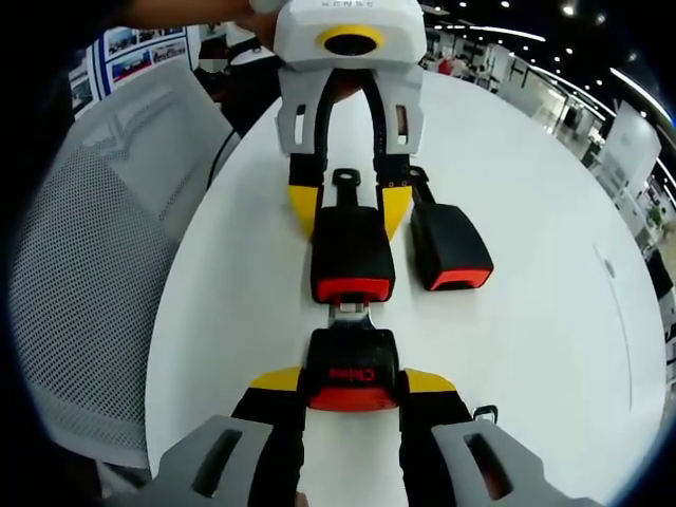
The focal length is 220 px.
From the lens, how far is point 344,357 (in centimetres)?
10.8

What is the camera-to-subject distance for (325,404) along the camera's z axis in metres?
0.098

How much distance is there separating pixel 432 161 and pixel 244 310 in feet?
0.916

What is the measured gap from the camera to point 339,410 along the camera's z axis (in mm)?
100

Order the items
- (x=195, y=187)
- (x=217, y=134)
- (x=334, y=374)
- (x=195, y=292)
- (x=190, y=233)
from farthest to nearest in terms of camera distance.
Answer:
(x=217, y=134) → (x=195, y=187) → (x=190, y=233) → (x=195, y=292) → (x=334, y=374)

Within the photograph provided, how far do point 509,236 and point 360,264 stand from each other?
180mm

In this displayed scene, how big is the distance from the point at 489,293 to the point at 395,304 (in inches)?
3.34

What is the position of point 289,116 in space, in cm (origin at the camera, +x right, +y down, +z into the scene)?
(-3.7, -9.8, 12.6)

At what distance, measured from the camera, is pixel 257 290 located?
15.7cm

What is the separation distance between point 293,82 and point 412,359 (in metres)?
0.199

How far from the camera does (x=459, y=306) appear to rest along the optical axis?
151 millimetres

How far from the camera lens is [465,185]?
0.776ft

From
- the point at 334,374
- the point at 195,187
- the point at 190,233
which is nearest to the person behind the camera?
the point at 334,374

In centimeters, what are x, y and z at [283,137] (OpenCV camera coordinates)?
(-4.2, -8.6, 13.4)

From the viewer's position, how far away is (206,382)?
0.116 m

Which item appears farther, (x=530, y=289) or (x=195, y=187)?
(x=195, y=187)

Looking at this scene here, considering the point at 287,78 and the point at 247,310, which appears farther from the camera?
the point at 247,310

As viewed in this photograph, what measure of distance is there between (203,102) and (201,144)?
0.229ft

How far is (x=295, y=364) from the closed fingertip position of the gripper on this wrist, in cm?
3.6

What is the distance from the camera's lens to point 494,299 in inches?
6.05

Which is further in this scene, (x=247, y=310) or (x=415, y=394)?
(x=247, y=310)

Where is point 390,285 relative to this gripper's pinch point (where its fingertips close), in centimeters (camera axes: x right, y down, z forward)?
(2.4, -4.7, 1.0)

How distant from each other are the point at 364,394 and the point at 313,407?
2.9cm

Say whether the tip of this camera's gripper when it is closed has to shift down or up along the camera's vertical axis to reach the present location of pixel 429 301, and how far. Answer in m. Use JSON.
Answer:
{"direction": "up", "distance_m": 0.032}

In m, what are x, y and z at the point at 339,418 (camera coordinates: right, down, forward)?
(-0.003, 0.095, 0.111)

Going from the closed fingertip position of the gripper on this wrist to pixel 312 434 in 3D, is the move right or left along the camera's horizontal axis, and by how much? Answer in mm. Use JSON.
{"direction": "left", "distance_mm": 24}

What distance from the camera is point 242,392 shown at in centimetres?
11.6
